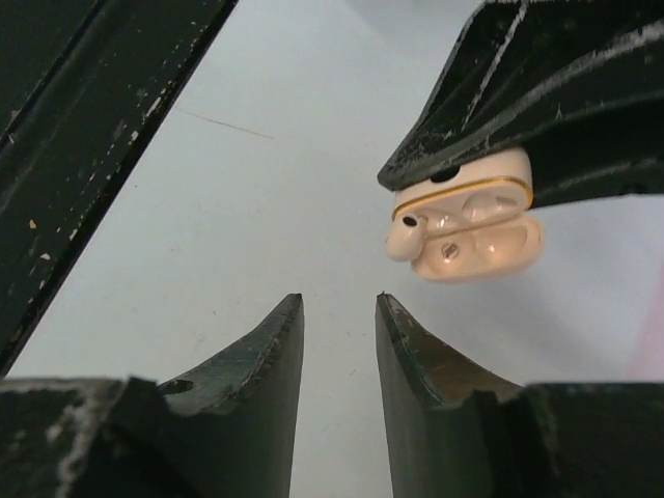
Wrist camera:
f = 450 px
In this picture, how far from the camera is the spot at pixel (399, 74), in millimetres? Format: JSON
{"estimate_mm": 408}
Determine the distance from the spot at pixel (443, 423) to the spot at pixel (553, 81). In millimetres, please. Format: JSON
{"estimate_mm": 122}
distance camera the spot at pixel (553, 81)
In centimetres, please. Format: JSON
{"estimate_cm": 13.3}
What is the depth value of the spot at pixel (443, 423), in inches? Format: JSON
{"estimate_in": 1.9}
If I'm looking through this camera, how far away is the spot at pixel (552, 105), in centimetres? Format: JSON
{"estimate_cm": 13.8}
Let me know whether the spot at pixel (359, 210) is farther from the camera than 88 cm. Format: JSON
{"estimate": false}
